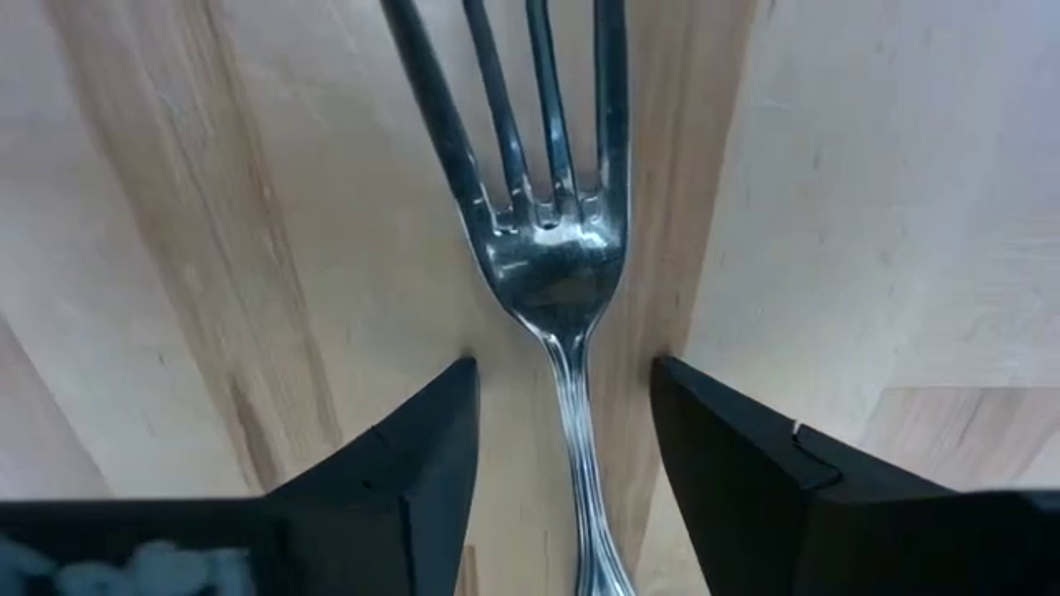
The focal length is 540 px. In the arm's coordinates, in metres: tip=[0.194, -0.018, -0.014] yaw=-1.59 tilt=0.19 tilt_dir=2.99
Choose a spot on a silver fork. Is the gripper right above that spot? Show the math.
Silver fork: at (555, 264)
Going straight down, the gripper lands at: (578, 385)
Gap right in the image: about -0.006 m
Gap up in the image: about 0.029 m
Image right, in the arm's axes = (cos(yaw), sin(yaw)) = (cos(-1.59), sin(-1.59)) = (-0.019, -1.000)
Image up, in the arm's axes = (-sin(yaw), cos(yaw)) = (1.000, -0.019)
Move = gap right * image right + gap up * image up = -0.006 * (-0.019, -1.000) + 0.029 * (1.000, -0.019) = (0.029, 0.005) m
Target = tip + move = (0.194, -0.018) + (0.029, 0.005) = (0.223, -0.013) m
Length of the move = sqrt(0.029^2 + 0.005^2) = 0.029 m
Lined up (within 0.02 m)? 0.029 >= 0.02, so no
